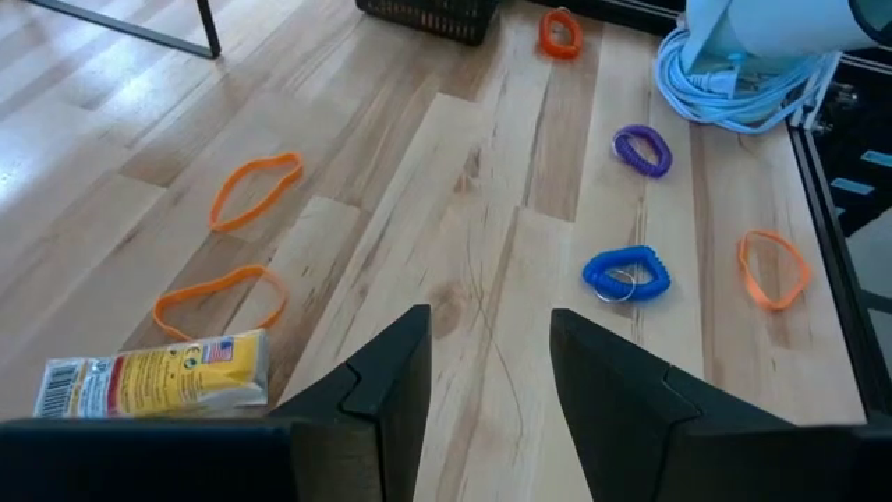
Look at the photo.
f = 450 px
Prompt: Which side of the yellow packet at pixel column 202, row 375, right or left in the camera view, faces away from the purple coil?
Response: left

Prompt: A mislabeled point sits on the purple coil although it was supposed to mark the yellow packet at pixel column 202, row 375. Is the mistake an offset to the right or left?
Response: right

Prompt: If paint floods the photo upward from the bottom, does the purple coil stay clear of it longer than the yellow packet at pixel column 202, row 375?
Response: yes

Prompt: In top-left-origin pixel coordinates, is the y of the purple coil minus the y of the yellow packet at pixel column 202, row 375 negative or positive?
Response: negative

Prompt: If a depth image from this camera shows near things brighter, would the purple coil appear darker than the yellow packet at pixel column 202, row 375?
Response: yes

